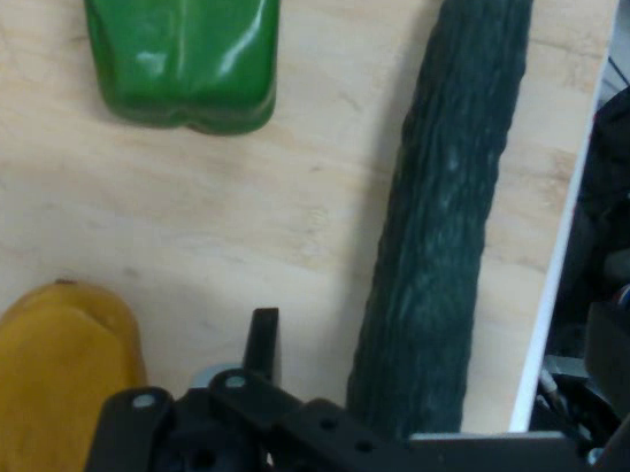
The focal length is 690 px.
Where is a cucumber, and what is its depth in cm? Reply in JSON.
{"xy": [444, 224], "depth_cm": 22.6}
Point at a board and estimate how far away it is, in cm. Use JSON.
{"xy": [179, 224], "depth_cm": 25.2}
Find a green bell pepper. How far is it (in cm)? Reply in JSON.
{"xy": [183, 46], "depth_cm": 20.3}
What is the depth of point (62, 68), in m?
0.26
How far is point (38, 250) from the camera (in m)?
0.25
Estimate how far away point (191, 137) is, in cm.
25.6
